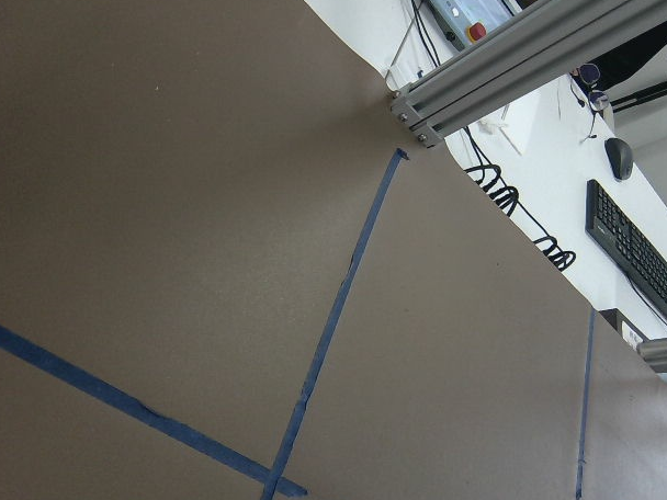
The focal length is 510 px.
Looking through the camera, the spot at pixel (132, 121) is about 0.335 metres away.
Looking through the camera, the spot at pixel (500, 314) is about 0.548 metres away.
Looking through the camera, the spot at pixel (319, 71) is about 0.464 metres away.
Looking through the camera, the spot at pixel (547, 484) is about 0.519 metres away.
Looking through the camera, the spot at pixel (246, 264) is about 0.359 metres away.
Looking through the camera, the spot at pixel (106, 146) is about 0.320 metres away.
